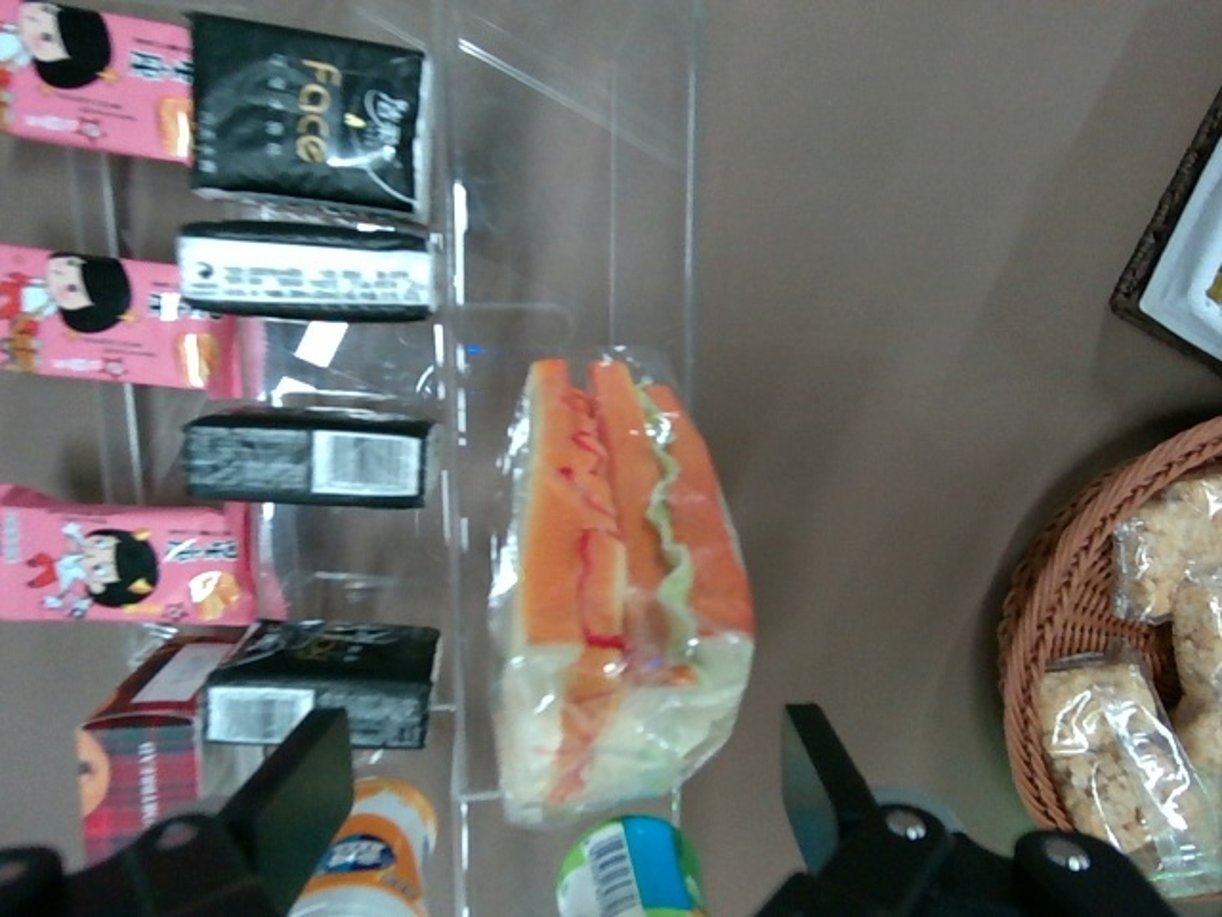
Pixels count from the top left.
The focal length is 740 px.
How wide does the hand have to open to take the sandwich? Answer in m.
0.053
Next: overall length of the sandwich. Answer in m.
0.123
